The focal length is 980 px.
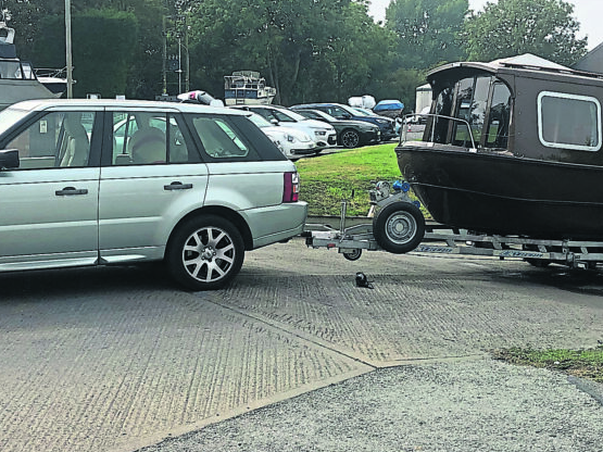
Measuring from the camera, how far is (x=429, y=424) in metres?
5.64

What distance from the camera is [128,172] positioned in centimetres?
927

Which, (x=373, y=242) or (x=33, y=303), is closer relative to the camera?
(x=33, y=303)

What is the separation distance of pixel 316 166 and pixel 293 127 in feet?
29.9

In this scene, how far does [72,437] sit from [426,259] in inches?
333

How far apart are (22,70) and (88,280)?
29259 mm

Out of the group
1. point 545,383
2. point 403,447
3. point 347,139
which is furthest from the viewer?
point 347,139

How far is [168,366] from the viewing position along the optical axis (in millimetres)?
6870

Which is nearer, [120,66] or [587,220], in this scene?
[587,220]

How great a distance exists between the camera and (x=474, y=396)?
622 cm

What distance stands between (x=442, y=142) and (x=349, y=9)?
6751 centimetres

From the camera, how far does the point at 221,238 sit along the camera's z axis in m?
9.68

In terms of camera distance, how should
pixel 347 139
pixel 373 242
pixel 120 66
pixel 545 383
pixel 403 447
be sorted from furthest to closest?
pixel 120 66 → pixel 347 139 → pixel 373 242 → pixel 545 383 → pixel 403 447

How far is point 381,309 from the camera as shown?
30.3ft

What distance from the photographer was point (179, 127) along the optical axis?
31.8ft

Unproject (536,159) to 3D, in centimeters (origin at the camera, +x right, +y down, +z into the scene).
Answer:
(266, -76, 1113)

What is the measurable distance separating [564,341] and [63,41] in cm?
5942

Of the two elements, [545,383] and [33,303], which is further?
[33,303]

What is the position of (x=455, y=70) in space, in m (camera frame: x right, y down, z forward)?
(1.88, -1.90, 11.92)

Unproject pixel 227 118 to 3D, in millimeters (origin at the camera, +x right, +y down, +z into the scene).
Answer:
(-755, -1095, 10030)

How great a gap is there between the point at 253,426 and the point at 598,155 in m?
7.31

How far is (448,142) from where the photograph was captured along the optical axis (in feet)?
39.3

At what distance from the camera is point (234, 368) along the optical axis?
6859 millimetres
